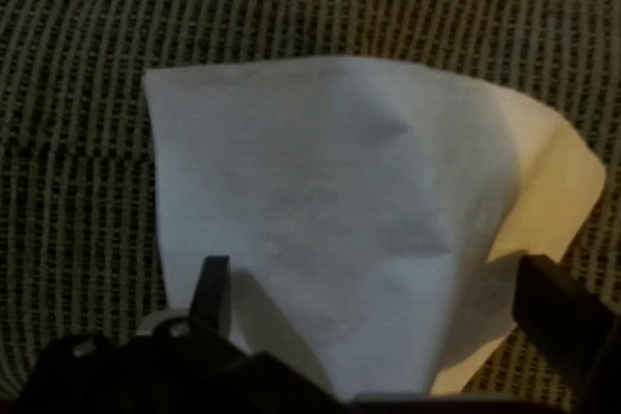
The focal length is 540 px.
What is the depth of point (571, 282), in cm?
13.7
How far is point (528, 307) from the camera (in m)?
0.153
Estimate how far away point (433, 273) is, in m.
0.151
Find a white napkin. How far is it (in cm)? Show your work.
Location: (374, 174)
Edges: (158, 237), (587, 214)
Apparent size = √((587 − 158)² + (237 − 214)²) = 430 px
Real size ≈ 13.3 cm
Distance from the camera = focal length × real size ÷ apparent size = 540 × 13.3 ÷ 430 = 16.7 cm
